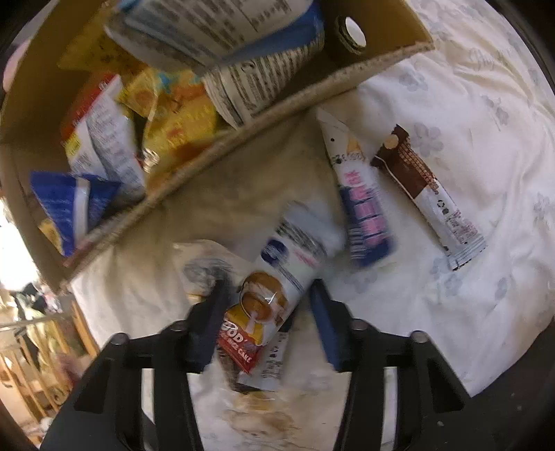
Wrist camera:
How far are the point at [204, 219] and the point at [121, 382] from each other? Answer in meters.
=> around 0.121 meters
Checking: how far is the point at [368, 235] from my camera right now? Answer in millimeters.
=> around 101 millimeters
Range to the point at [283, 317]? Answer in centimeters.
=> around 10.9 centimeters
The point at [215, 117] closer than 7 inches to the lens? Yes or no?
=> yes
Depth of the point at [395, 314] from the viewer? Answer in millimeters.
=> around 109 millimeters
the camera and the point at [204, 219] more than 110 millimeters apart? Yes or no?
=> yes
